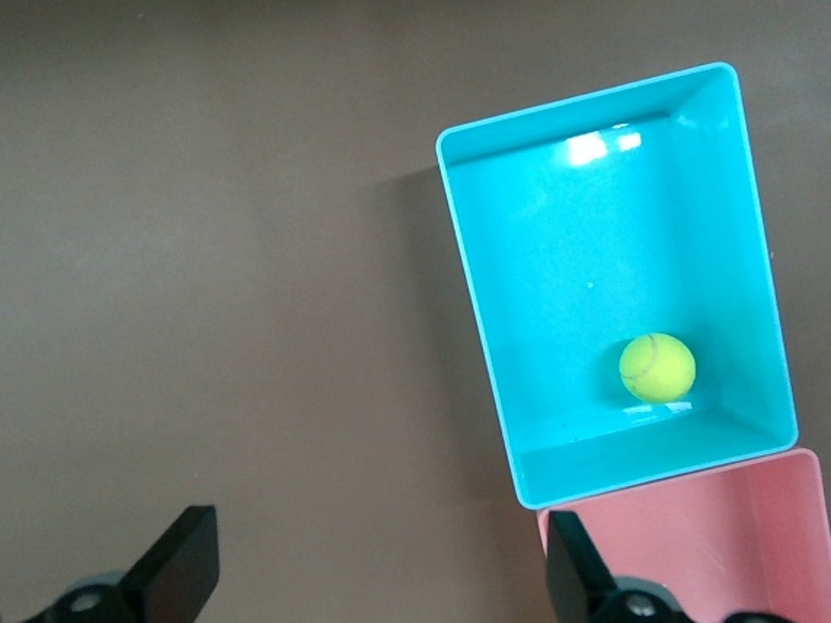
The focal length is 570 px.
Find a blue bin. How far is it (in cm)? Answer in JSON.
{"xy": [606, 207], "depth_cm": 54.3}
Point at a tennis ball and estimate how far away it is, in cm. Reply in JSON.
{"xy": [658, 366], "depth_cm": 49.8}
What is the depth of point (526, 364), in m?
0.56
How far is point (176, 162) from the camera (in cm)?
53.8
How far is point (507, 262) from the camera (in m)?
0.55
